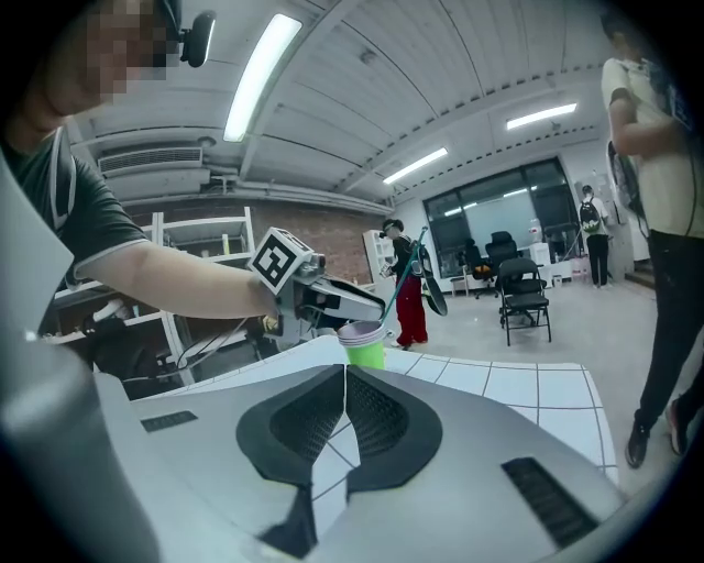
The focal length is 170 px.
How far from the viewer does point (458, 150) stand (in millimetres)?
2410

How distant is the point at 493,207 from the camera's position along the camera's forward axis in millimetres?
3001

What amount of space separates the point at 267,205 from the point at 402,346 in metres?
3.011

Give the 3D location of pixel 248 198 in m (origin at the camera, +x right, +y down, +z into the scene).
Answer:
(-1.634, -1.343, 2.303)

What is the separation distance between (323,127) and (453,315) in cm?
347.0

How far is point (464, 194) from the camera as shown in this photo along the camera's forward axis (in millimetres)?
3406

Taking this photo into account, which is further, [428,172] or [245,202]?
[428,172]

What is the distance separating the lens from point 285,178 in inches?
103.62

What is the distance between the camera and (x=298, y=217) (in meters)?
2.913

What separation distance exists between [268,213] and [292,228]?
1.534 ft

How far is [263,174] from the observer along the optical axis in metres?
2.323

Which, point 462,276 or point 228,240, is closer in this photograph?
point 228,240

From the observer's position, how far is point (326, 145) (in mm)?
2068

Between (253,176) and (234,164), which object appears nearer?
(234,164)

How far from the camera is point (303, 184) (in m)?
2.957

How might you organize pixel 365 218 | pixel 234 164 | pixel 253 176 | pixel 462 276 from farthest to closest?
pixel 365 218, pixel 462 276, pixel 253 176, pixel 234 164

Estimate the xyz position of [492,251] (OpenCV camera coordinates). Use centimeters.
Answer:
(194.5, -40.4, 183.0)

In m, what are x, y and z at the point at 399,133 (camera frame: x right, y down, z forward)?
(0.781, -2.257, 1.993)

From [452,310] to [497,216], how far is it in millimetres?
2596

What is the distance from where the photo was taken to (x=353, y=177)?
9.743 ft

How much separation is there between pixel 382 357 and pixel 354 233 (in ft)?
12.518

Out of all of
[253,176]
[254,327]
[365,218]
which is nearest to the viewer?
[254,327]

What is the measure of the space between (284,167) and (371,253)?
2.525 metres
